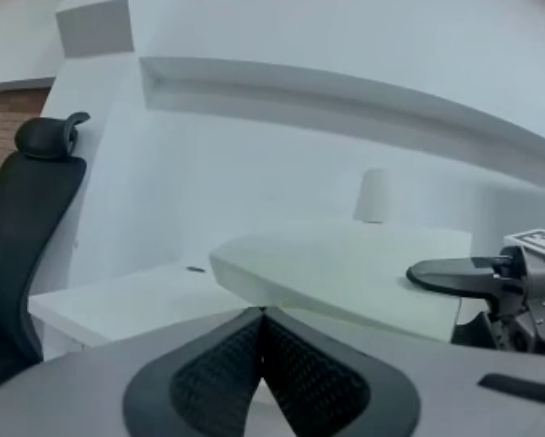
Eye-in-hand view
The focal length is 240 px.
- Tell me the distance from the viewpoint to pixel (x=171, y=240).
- 0.852 m.
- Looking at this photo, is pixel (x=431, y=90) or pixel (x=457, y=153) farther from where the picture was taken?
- Pixel (x=457, y=153).
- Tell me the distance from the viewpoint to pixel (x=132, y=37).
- 0.665 m.
